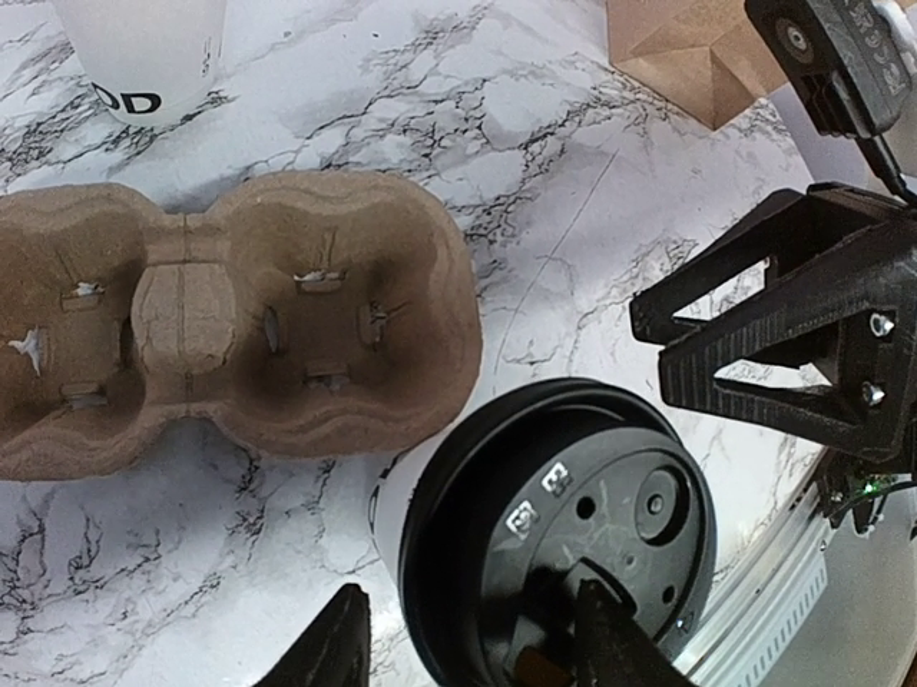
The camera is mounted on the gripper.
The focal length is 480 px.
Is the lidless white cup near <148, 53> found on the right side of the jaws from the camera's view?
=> No.
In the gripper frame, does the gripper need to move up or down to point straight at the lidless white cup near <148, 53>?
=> up
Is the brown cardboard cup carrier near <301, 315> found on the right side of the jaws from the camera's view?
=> No.
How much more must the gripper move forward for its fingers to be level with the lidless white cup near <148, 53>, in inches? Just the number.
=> 4.3
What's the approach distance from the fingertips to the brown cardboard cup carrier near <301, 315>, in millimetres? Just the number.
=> 123
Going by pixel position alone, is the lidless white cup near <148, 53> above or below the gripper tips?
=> Above.
